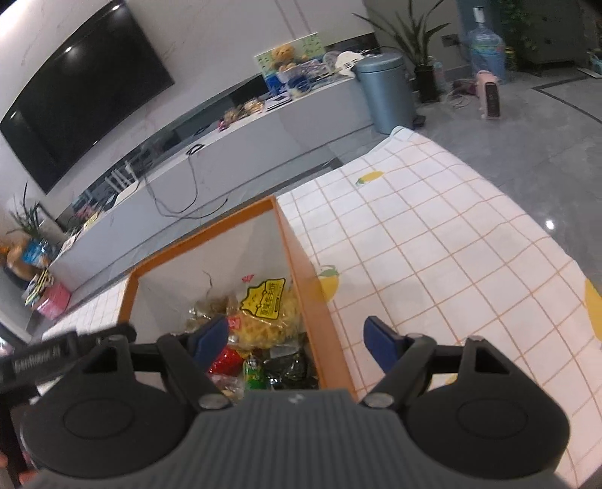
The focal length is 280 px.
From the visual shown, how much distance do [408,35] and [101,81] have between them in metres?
1.830

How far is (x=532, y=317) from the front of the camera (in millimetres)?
204

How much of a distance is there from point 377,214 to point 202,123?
1.529 metres

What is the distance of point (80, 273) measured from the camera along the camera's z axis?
1.671 meters

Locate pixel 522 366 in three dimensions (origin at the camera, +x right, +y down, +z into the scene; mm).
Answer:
(207, 104, 183)

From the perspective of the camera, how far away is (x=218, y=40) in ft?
3.960

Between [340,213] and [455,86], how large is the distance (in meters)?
1.783

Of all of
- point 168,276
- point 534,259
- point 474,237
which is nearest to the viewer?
point 534,259

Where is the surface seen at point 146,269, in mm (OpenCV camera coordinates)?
(-195, 19, 326)

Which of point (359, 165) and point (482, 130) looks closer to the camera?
point (359, 165)

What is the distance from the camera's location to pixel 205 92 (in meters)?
1.407

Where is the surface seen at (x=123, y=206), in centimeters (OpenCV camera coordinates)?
(-105.4, -28.9, 145.7)

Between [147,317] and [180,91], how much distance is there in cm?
155.3

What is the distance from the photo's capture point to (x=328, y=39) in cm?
132.7

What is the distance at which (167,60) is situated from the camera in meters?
1.204

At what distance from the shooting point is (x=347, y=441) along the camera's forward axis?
0.046 meters

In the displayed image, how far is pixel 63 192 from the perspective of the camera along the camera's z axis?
59.44 inches

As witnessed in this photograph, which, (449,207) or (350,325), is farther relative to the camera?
(449,207)

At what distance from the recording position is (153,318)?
0.329 m

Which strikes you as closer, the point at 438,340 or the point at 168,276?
the point at 438,340

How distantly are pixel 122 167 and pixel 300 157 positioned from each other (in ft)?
3.803

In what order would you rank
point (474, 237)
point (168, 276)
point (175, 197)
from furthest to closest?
point (175, 197), point (168, 276), point (474, 237)

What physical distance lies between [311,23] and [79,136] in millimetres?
1555
